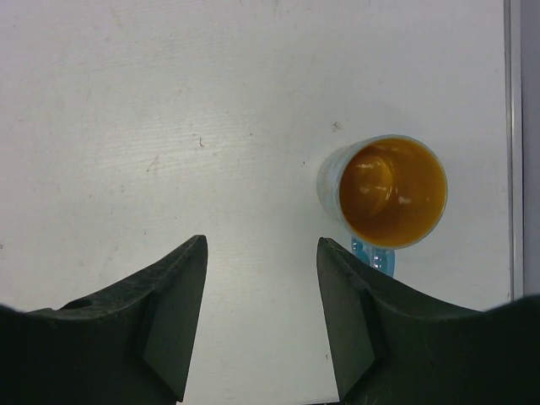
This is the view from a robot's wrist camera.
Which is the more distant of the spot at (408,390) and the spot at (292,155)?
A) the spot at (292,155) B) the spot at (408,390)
A
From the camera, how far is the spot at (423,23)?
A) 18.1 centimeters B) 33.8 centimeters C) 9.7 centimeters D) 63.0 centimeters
B
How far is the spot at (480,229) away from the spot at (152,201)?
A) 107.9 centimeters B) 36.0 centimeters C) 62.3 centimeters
B
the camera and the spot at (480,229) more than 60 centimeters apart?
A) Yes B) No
B
